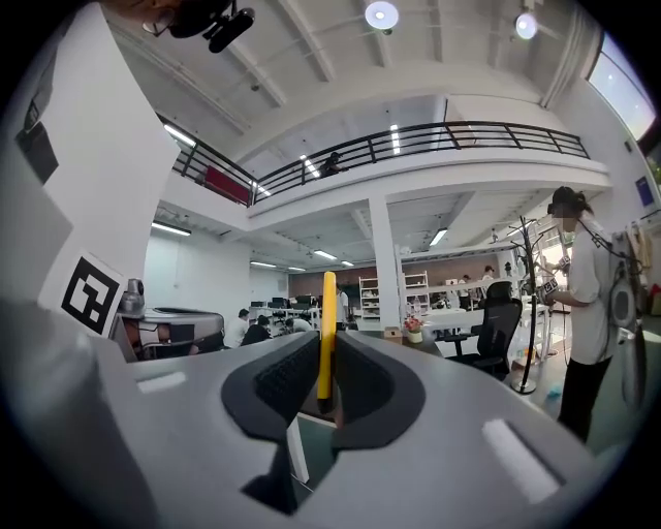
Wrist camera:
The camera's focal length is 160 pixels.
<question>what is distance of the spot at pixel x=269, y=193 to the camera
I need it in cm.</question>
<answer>About 295.1 cm from the camera.</answer>
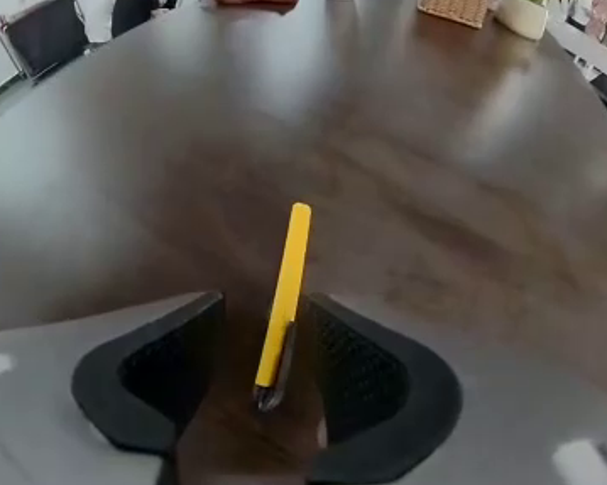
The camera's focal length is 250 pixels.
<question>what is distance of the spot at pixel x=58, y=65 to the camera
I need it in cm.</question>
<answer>About 142.3 cm from the camera.</answer>
